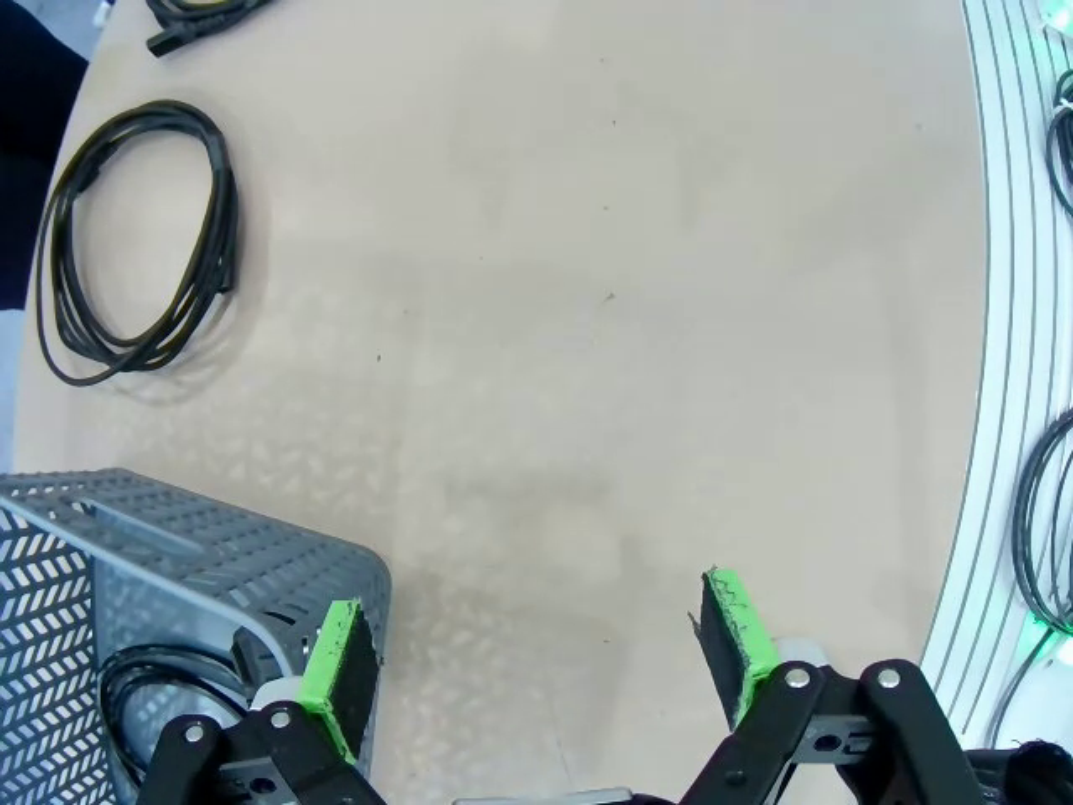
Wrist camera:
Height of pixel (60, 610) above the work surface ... 0.036 m
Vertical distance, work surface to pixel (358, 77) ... 0.000 m
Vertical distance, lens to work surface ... 0.285 m
